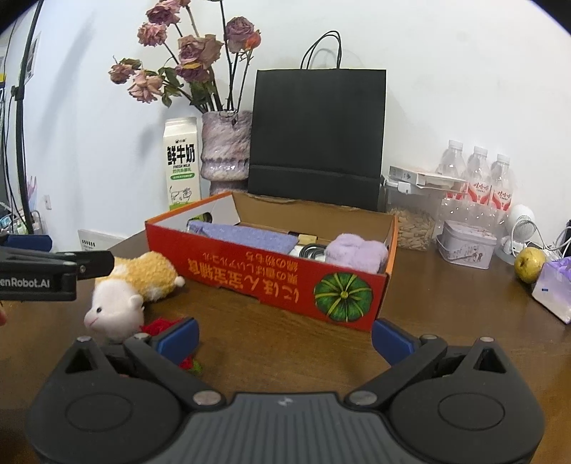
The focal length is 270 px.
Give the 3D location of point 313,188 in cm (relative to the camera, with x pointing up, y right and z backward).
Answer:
(12.7, 4.8, -47.5)

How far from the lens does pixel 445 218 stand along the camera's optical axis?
17.98 inches

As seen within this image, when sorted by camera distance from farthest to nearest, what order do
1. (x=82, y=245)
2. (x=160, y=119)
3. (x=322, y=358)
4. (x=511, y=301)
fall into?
(x=82, y=245)
(x=160, y=119)
(x=511, y=301)
(x=322, y=358)

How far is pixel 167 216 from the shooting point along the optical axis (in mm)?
377

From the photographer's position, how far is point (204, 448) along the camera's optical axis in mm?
39

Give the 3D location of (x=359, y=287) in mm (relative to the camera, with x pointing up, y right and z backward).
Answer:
(-27, 68, -240)

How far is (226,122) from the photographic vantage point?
1.518 ft

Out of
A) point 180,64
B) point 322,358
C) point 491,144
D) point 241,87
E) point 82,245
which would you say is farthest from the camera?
point 82,245

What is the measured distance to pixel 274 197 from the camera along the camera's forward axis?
494mm

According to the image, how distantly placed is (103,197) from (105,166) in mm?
124

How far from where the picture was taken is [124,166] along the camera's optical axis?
738mm

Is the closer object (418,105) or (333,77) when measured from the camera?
(333,77)

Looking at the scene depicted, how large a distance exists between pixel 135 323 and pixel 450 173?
1.898 ft

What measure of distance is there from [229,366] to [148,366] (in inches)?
6.40

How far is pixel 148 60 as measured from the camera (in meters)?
0.557

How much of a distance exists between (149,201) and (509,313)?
36.87 inches

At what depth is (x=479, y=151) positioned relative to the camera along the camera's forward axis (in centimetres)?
41.1

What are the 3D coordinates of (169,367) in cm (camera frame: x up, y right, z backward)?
(-3.2, -3.4, -6.7)

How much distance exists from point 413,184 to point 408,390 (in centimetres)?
42.2

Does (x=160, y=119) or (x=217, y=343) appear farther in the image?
(x=160, y=119)

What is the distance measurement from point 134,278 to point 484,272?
1.787ft

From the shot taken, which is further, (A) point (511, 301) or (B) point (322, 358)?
(A) point (511, 301)

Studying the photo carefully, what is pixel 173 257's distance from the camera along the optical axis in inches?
13.19
